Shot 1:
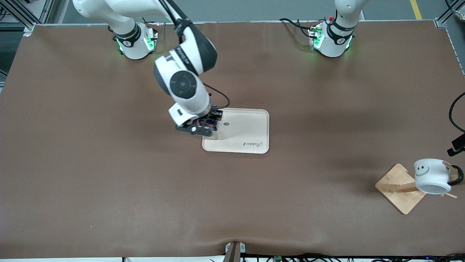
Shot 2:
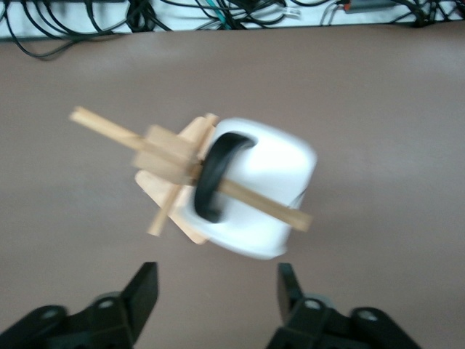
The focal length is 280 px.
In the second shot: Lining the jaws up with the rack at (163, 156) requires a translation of 2.9 centimeters left and 7.5 centimeters up.
